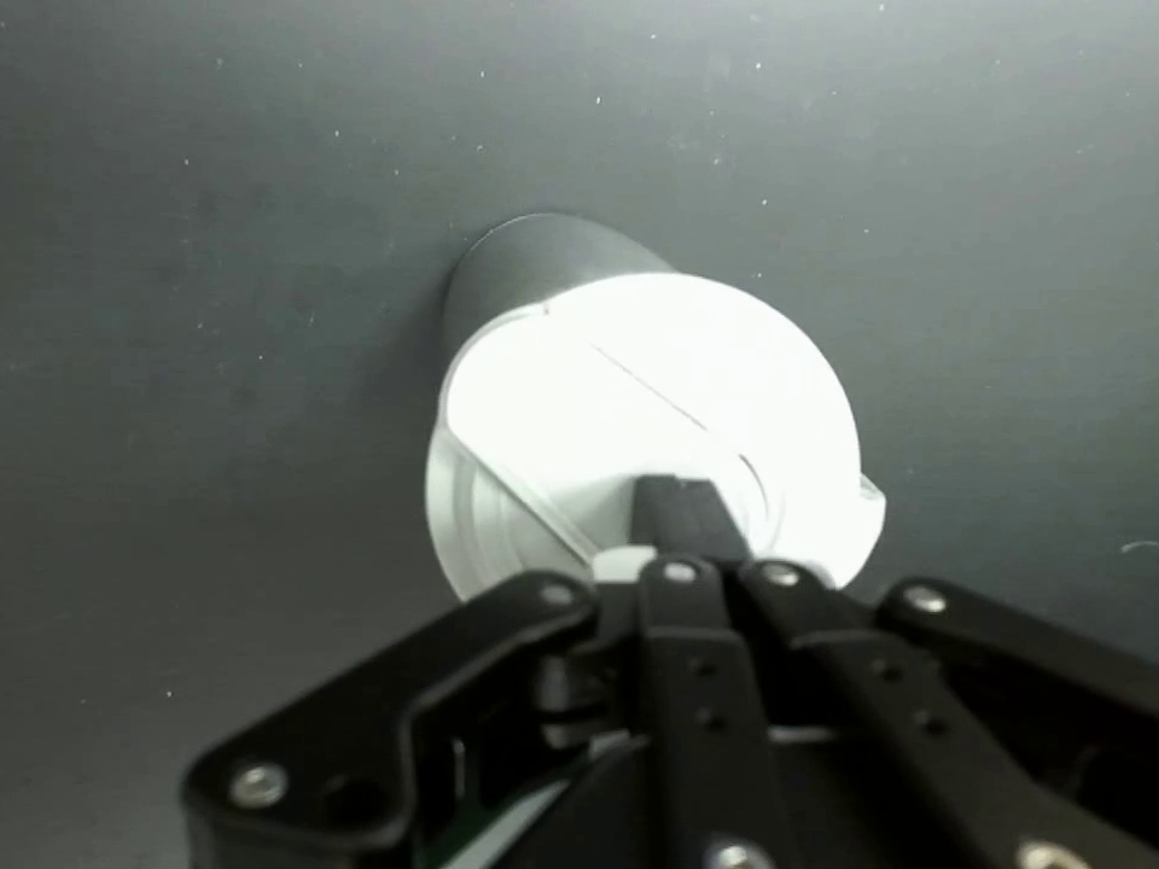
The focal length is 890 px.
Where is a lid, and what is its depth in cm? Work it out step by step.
Location: (638, 378)
Opposite edges: (433, 440), (852, 424)
Apparent size = √((852 - 433)² + (440 - 424)²) = 419 px
Real size ≈ 8.4 cm
Distance from the camera = focal length × real size / apparent size = 890 × 8.4 / 419 = 17.8 cm
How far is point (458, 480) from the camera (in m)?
0.182
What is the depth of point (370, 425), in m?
0.420
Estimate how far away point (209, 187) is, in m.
0.384
